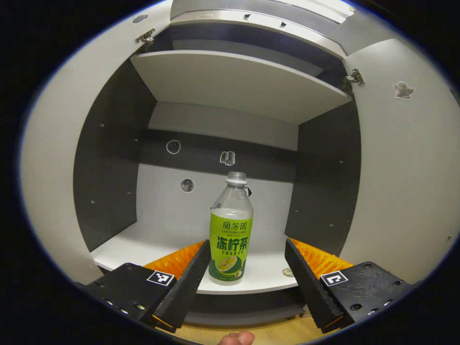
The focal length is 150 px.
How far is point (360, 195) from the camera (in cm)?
21.3
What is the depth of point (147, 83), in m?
0.251
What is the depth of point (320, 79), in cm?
33.6
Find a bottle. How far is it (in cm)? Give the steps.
Location: (231, 230)
Endpoints: (209, 226), (252, 229)
Apparent span = √((252 - 209)² + (229 - 226)²) = 43 px
True span ≈ 5.6 cm
Distance = focal length · true span / apparent span = 150 · 5.6 / 43 = 19.5 cm
